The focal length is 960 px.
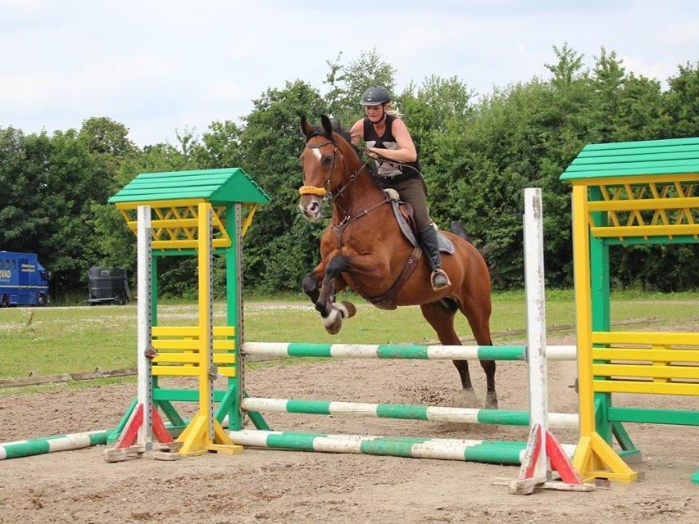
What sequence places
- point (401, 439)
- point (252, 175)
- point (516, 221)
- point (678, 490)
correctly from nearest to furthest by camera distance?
1. point (678, 490)
2. point (401, 439)
3. point (516, 221)
4. point (252, 175)

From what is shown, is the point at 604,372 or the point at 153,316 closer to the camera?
the point at 604,372

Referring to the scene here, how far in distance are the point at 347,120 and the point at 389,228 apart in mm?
28897

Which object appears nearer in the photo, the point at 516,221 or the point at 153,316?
the point at 153,316

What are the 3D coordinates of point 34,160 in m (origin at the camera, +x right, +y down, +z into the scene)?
(-14.29, -4.58, 43.63)

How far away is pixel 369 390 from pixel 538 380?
4.62m

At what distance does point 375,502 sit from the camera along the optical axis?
4975mm

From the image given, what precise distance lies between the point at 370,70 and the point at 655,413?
37.9m

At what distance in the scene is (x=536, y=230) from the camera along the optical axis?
17.8 ft

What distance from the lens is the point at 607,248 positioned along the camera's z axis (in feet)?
19.3

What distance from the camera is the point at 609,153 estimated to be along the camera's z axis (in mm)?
5622

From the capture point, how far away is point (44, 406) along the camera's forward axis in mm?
9115

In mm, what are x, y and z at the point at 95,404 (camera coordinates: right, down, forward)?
(-2445, 1369, 9263)

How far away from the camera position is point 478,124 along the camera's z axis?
104 ft

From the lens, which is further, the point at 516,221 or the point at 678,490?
the point at 516,221

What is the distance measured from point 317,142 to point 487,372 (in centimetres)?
245

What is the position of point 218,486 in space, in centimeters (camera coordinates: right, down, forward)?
(-75, 129, 551)

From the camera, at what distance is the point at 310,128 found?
6885 millimetres

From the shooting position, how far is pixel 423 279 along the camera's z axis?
24.1 feet

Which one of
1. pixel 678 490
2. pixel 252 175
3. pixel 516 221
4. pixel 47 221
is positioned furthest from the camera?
pixel 47 221

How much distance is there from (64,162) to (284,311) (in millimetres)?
24838

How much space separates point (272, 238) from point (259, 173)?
3354 millimetres

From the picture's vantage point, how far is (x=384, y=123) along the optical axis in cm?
709
